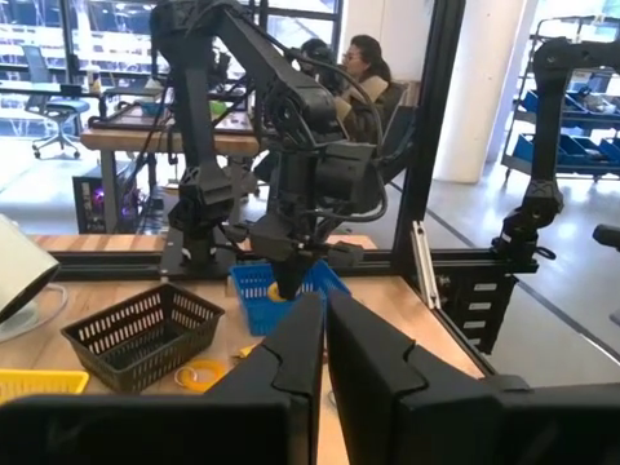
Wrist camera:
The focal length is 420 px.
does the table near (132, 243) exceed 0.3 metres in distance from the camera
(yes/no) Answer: yes
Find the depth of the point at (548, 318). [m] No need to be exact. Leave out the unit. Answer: 2.3
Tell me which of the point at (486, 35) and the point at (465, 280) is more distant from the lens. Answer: point at (486, 35)
